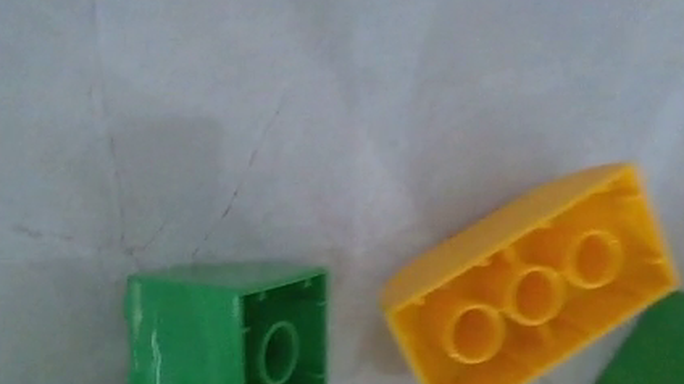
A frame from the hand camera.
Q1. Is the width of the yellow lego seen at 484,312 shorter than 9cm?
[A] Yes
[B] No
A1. A

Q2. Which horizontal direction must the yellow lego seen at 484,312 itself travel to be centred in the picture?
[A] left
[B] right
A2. A

